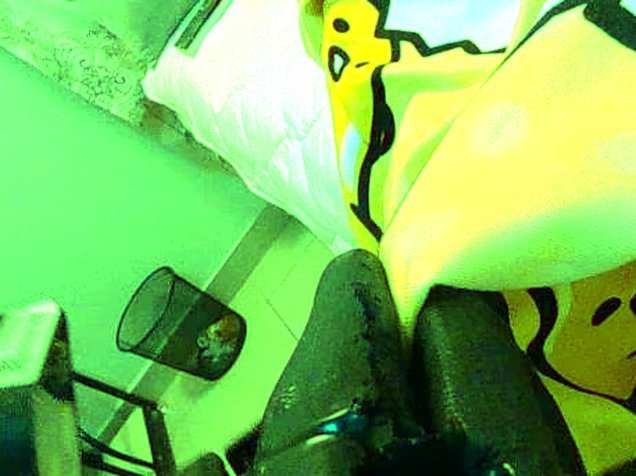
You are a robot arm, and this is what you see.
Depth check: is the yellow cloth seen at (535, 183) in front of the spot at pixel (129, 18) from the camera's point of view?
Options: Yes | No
Yes
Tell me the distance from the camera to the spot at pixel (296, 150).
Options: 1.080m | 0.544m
0.544m
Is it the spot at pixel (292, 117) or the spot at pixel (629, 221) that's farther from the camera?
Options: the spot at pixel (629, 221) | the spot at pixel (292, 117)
the spot at pixel (292, 117)
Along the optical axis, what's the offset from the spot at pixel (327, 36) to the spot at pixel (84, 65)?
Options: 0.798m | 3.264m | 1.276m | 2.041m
0.798m
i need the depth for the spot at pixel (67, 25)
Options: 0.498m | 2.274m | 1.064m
1.064m
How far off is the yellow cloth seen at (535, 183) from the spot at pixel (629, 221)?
0.012m
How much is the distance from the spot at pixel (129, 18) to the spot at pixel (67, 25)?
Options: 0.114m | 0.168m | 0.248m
0.114m
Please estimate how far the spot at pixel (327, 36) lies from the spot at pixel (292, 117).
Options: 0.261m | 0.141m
0.261m
